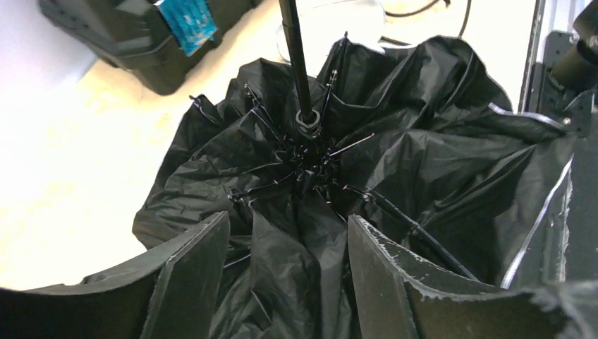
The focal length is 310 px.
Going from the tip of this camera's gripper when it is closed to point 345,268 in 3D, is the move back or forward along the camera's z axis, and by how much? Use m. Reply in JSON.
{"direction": "forward", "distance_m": 0.141}

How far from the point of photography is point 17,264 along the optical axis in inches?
16.02

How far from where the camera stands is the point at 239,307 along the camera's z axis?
13.42 inches

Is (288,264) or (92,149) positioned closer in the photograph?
(288,264)

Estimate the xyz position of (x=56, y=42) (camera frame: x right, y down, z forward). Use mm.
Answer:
(-400, -207, 487)

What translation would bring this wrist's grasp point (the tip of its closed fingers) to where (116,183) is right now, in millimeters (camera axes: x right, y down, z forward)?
(-269, -6, 300)

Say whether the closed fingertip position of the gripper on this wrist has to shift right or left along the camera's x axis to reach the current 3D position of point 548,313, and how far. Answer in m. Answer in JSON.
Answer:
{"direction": "right", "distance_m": 0.036}

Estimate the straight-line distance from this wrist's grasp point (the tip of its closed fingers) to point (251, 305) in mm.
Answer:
232

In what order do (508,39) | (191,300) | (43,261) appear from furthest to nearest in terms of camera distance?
1. (508,39)
2. (43,261)
3. (191,300)

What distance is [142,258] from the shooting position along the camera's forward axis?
9.0 cm

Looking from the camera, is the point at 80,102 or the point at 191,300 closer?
the point at 191,300

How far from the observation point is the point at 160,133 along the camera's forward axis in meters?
0.48

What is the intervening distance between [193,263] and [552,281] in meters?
0.45

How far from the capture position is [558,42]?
50.5 centimetres

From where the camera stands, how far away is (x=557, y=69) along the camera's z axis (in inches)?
18.08

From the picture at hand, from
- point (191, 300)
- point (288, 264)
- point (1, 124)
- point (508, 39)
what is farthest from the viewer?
point (508, 39)

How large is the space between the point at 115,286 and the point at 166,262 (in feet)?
0.07

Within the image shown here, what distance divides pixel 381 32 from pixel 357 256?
485 millimetres

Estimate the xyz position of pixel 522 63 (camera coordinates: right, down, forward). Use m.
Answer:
(0.369, -0.180, 0.505)

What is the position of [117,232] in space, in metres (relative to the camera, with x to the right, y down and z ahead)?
(-0.258, 0.085, 0.419)

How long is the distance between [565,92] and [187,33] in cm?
56.7

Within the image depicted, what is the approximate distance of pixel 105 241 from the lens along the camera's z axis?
1.361ft

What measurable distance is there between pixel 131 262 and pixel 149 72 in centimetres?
43.5

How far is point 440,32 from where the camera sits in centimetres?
53.6

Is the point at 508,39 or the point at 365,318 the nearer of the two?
the point at 365,318

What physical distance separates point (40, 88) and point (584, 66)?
32.31 inches

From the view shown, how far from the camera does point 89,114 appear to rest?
497mm
